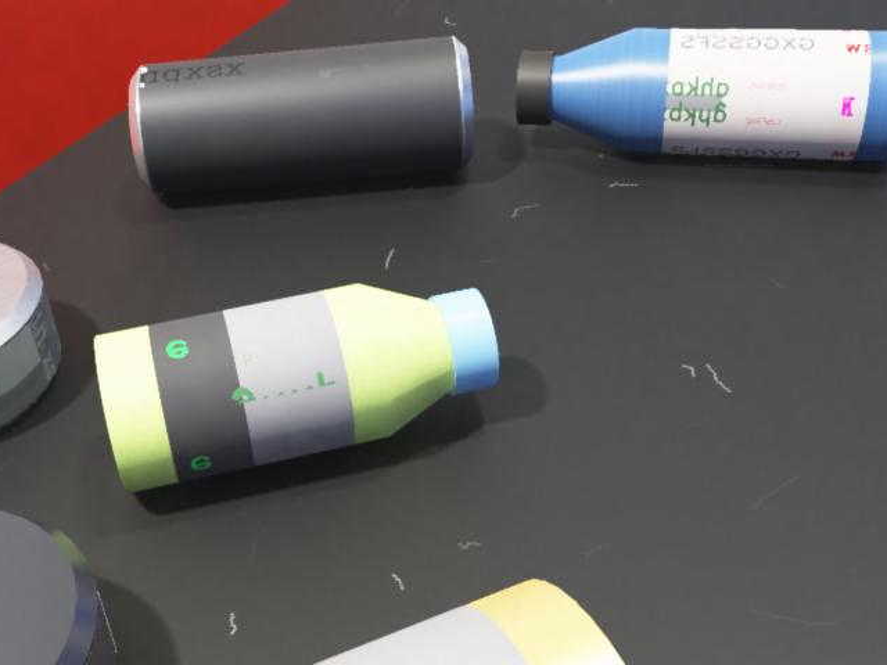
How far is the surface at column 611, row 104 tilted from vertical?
~10 deg.
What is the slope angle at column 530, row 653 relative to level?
~2 deg.
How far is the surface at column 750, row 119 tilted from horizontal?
~89 deg.
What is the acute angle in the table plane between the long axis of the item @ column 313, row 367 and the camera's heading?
~75 deg.
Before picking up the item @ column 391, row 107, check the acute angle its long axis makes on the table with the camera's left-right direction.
~5 deg.
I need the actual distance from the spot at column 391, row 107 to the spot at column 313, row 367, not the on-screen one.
~16.1cm.
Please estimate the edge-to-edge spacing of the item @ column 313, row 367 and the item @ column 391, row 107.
~11.2cm.
